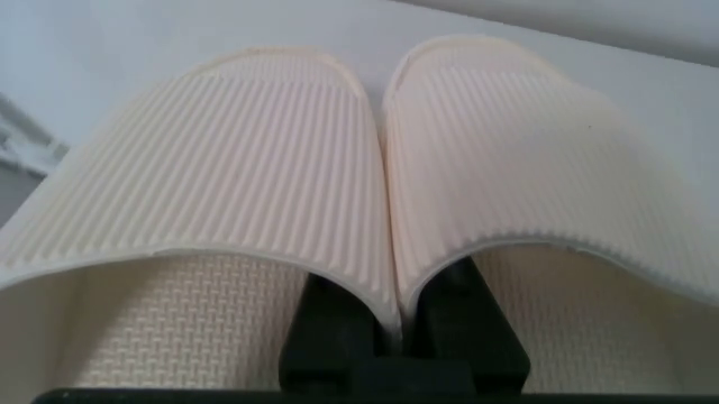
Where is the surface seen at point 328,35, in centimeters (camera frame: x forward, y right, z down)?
(26.1, -2.0, -11.7)

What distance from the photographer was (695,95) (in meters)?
0.23

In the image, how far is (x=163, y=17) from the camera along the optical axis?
34.5 centimetres

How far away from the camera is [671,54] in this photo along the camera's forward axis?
0.24m

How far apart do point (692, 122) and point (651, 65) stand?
46 millimetres

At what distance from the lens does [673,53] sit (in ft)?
0.78

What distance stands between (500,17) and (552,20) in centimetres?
3.3

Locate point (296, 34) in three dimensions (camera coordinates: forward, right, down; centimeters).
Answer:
(26.3, -4.4, -11.9)

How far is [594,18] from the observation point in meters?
0.23

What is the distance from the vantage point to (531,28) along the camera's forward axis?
0.25 meters

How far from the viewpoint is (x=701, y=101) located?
228 mm

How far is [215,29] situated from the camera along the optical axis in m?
0.27

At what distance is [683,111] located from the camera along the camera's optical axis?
225 mm

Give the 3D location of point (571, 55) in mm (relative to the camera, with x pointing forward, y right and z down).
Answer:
(245, 143, -97)
